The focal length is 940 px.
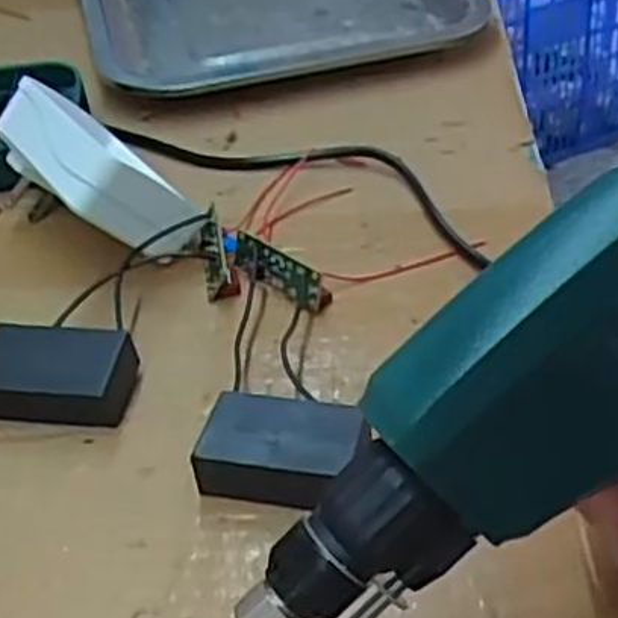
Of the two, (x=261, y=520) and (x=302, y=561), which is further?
(x=261, y=520)

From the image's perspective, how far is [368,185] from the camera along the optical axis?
0.408 m

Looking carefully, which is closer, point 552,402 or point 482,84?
point 552,402

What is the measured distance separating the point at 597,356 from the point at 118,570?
0.520ft

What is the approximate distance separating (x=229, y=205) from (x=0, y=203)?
10.3 centimetres

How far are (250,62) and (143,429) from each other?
0.264m

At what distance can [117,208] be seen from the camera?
350 mm

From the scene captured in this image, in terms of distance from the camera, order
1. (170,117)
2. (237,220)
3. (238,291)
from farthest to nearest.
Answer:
(170,117)
(237,220)
(238,291)

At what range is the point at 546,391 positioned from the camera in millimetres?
177

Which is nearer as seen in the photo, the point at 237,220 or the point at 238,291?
the point at 238,291

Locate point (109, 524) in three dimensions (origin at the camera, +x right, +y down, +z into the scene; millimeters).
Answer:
(-59, 64, 284)

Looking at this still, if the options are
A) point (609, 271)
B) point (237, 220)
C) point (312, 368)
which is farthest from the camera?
point (237, 220)

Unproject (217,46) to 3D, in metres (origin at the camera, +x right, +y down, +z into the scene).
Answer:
(-0.050, -0.145, 0.524)

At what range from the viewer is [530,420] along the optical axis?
0.586ft

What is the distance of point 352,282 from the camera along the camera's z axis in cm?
35.8

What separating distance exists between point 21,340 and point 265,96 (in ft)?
0.660

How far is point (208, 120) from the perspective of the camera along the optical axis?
46.3 centimetres

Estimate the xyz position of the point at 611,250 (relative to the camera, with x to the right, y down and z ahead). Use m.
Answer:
(0.056, -0.011, 0.172)

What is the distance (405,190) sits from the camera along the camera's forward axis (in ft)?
1.317

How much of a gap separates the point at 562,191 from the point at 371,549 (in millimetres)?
1707

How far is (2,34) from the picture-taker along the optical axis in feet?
1.898

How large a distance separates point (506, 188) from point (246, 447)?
18.3 centimetres

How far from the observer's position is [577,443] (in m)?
0.187
